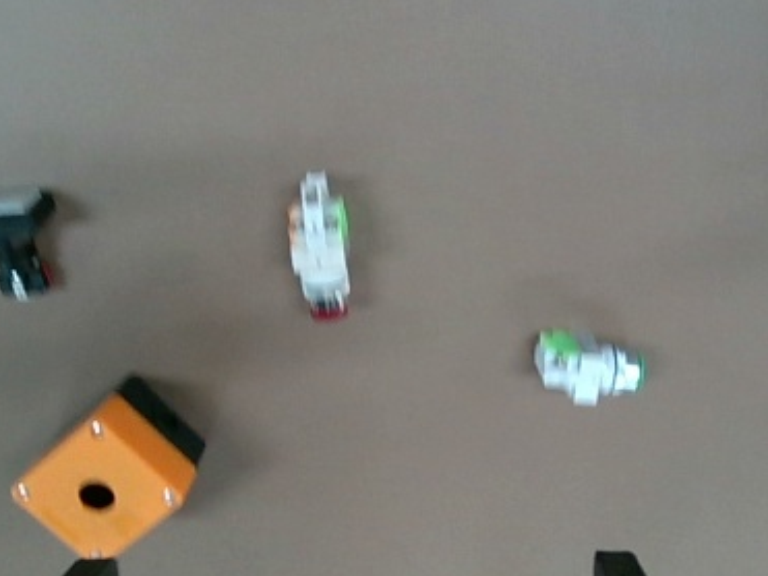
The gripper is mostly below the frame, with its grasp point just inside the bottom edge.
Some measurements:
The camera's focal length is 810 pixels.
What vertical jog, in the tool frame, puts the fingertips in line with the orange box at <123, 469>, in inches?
Down 3.1 inches.
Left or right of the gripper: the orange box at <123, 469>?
Left.
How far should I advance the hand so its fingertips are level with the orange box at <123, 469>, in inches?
11.6 inches.
